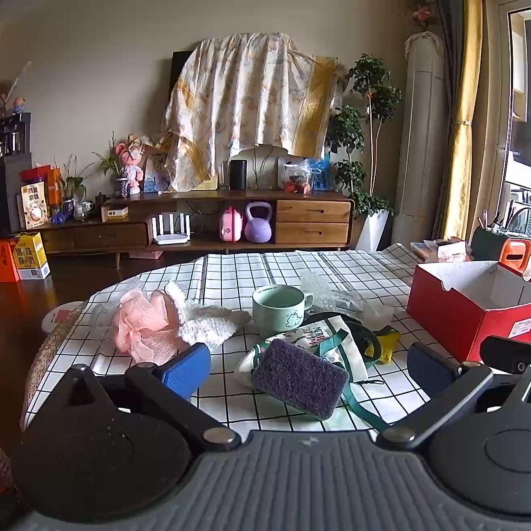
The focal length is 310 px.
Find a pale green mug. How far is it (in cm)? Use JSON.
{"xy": [270, 309], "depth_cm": 45.2}
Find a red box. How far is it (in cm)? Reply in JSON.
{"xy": [463, 303], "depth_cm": 45.4}
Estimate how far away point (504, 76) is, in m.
1.412
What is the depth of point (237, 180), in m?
1.966
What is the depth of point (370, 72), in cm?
162.0
